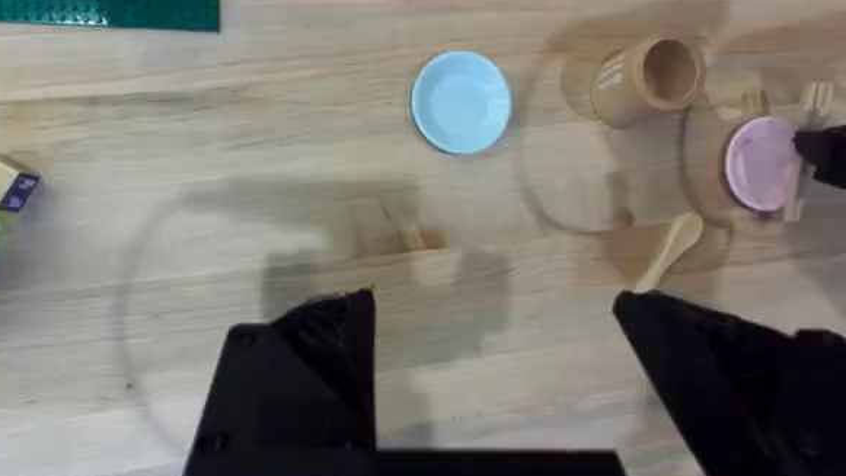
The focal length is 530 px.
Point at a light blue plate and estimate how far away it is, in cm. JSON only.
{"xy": [462, 104], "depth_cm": 41.9}
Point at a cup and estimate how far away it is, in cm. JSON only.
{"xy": [647, 83], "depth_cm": 42.2}
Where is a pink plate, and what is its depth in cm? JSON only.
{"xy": [760, 150], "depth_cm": 45.7}
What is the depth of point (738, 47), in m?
0.457
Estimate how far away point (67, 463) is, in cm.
38.9
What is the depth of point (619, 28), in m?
0.441
